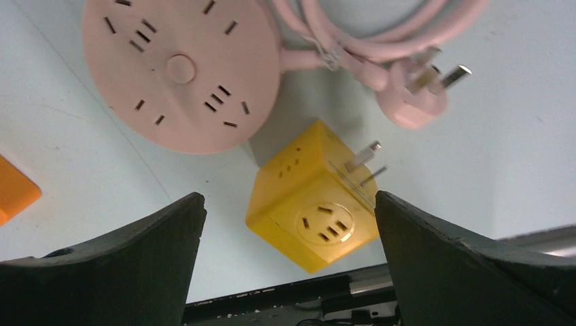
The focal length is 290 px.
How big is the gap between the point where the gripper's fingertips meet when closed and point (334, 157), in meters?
0.04

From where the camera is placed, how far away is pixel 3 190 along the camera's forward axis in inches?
8.21

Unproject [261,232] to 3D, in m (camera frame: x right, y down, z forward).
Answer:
(-0.016, 0.038, 0.161)

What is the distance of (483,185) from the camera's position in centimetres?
21.4

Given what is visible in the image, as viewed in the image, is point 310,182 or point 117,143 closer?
point 310,182

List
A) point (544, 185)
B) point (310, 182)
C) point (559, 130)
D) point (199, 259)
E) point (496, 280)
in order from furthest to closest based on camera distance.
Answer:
1. point (199, 259)
2. point (544, 185)
3. point (559, 130)
4. point (310, 182)
5. point (496, 280)

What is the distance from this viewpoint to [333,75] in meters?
0.18

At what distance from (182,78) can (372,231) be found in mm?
129

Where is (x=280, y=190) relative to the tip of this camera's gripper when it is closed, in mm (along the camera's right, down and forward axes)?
(-4, -3, 5)

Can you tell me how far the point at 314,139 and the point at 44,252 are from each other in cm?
28.3

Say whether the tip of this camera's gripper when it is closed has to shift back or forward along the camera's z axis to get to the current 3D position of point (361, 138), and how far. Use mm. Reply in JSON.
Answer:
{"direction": "forward", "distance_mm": 49}

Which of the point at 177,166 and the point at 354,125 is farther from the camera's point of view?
the point at 177,166

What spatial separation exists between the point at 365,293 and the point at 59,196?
28.1 centimetres

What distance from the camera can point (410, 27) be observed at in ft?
0.51

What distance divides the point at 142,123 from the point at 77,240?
17.2 centimetres

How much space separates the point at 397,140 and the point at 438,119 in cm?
2.8

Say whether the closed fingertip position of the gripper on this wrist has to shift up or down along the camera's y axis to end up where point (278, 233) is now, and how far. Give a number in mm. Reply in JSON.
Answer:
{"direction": "down", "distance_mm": 21}

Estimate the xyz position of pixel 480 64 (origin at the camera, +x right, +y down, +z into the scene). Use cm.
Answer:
(11.2, -5.8, 17.0)

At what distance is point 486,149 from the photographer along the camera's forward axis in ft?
0.65

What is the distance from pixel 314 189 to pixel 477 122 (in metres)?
0.12

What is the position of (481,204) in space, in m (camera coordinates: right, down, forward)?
(0.147, 0.031, 0.223)

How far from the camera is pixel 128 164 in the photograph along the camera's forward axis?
21.7cm

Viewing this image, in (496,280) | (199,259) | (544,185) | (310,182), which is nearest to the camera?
(496,280)

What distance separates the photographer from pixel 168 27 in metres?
0.14

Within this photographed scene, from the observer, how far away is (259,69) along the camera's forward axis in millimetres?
149

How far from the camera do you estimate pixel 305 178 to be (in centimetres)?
14.7

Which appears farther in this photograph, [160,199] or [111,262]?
[160,199]
